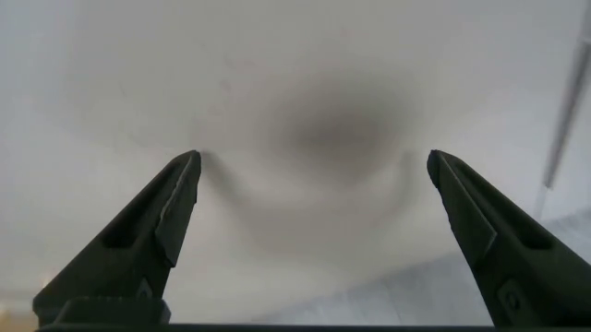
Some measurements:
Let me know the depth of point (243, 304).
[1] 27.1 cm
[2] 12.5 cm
[1]
